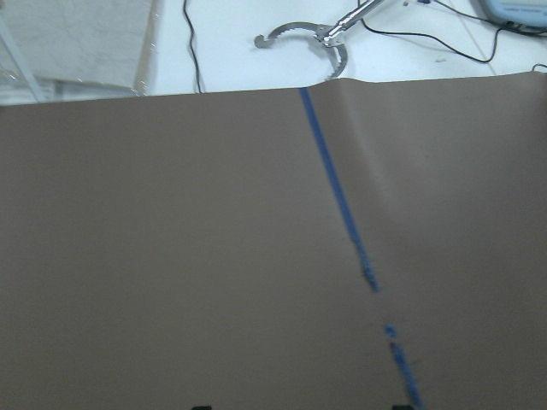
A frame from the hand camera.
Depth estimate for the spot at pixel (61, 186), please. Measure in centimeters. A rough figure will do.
roughly 38 centimeters
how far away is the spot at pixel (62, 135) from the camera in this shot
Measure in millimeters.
roughly 410 millimeters
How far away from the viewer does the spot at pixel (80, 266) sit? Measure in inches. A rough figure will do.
roughly 14 inches
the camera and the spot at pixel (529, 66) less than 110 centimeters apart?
yes
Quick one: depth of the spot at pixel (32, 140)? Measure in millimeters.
roughly 402 millimeters
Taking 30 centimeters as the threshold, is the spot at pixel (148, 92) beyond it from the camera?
yes
